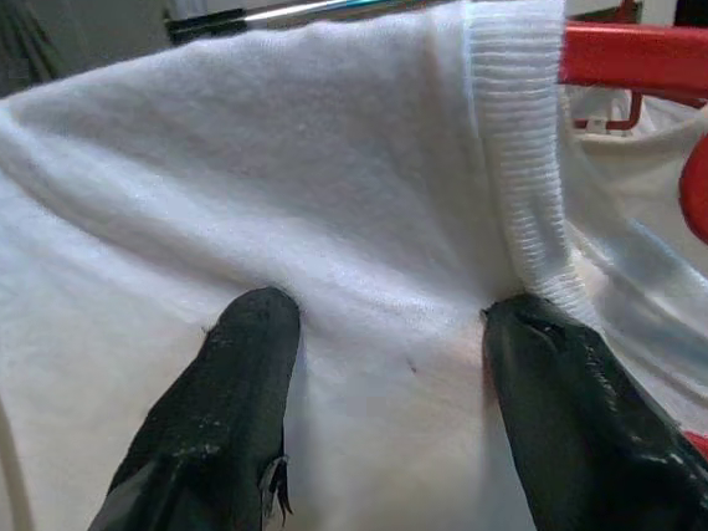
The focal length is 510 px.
Q1. Can you see the ribbed collar?
A1. Yes.

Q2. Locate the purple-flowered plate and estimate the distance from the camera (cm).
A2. Not in frame.

